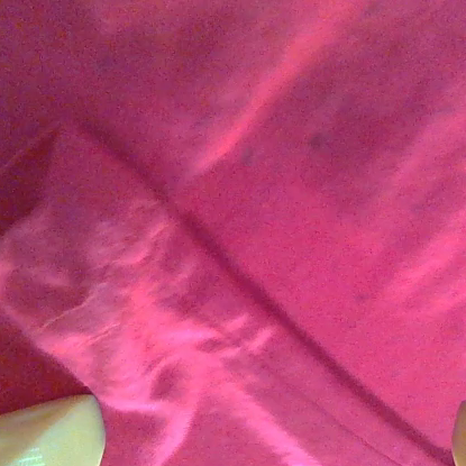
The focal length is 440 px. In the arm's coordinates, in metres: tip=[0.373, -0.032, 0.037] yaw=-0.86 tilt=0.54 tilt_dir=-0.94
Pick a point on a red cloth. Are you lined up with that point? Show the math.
Red cloth: pixel (293, 234)
Spot straight below the gripper: (234, 362)
Gap right in the picture ~ 0.016 m
Gap up in the picture ~ 0.031 m
Picture right, in the arm's axes = (cos(yaw), sin(yaw)) = (cos(-0.86), sin(-0.86)) = (0.652, -0.758)
Picture up, in the arm's axes = (-sin(yaw), cos(yaw)) = (0.758, 0.652)
Move = gap right * picture right + gap up * picture up = 0.016 * (0.652, -0.758) + 0.031 * (0.758, 0.652) = (0.034, 0.008) m
Goal = tip + move = (0.373, -0.032) + (0.034, 0.008) = (0.407, -0.024) m
Distance to move = sqrt(0.034**2 + 0.008**2) = 0.035 m
Lined up (within 0.02 m)? 0.035 >= 0.02, so no
